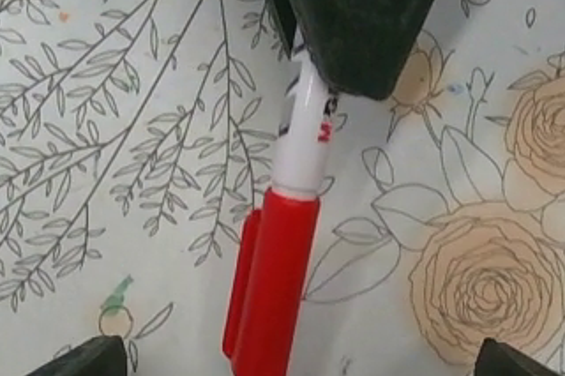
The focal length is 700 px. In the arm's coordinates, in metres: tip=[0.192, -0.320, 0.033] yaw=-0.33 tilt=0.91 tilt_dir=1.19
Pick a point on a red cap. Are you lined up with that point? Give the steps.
Red cap: pixel (272, 267)
Spot straight below the gripper: (298, 351)
Offset right in the image ≈ -0.006 m
Offset up in the image ≈ 0.018 m
Image right, in the arm's axes = (cos(yaw), sin(yaw)) = (cos(-0.33), sin(-0.33)) = (0.946, -0.324)
Image up, in the arm's axes = (-sin(yaw), cos(yaw)) = (0.324, 0.946)
Move = offset right × image right + offset up × image up = -0.006 × (0.946, -0.324) + 0.018 × (0.324, 0.946) = (0.000, 0.019) m
Target = tip + move = (0.192, -0.320) + (0.000, 0.019) = (0.192, -0.301) m
Distance to move = √(0.000² + 0.019²) = 0.019 m
Lined up (within 0.02 m)? 0.019 < 0.02, so yes
